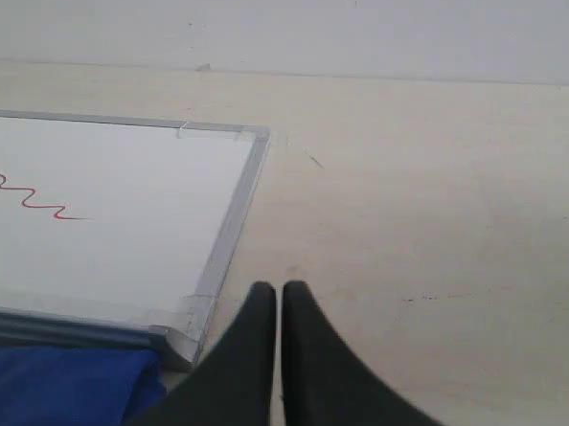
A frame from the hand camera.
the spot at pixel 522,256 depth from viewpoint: 14.7 in.
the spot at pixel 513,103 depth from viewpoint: 22.5 in.
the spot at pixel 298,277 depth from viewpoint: 14.2 in.
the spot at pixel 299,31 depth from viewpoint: 24.0 in.
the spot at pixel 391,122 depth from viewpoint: 21.4 in.
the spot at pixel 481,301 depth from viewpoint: 13.4 in.
